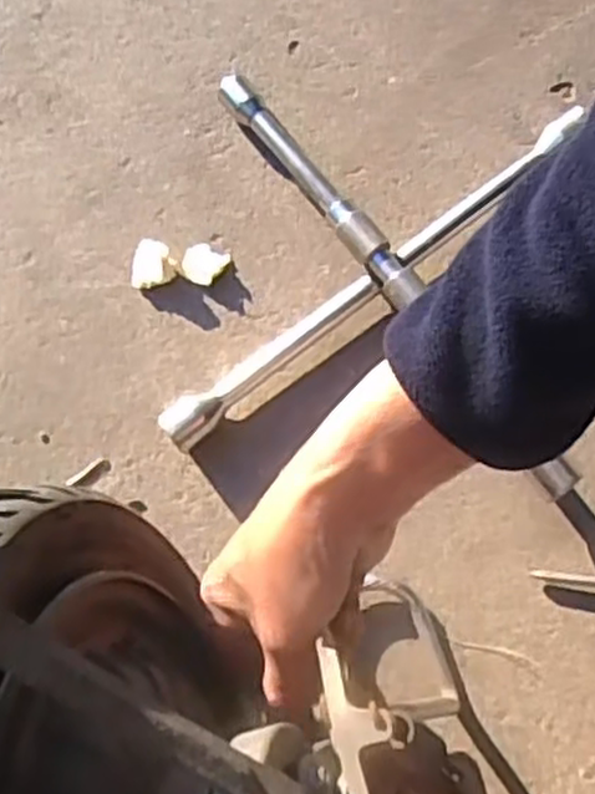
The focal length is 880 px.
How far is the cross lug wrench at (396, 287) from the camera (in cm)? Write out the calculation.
Opposite edges: (223, 76), (567, 493)
Real size parallel to the image plane ≈ 34.1 cm
Size in pixels = √((567 - 223)² + (493 - 76)²) = 541 px
Depth = focal length · real size / size in pixels = 880 · 34.1 / 541 = 55.5 cm
